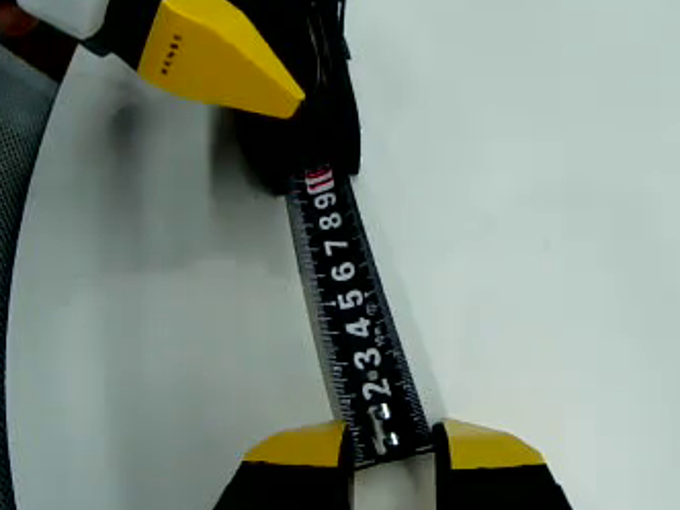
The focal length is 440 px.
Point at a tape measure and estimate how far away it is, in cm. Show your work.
Position in the image: (355, 330)
Endpoints: (314, 328), (386, 305)
Span in pixels = √((386 - 314)² + (328 - 305)²) = 76 px
Physical span ≈ 2.3 cm
Depth = focal length × physical span / span in pixels = 440 × 2.3 / 76 = 13.3 cm
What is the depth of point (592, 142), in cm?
17.4
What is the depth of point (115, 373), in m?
0.14
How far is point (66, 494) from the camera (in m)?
0.11
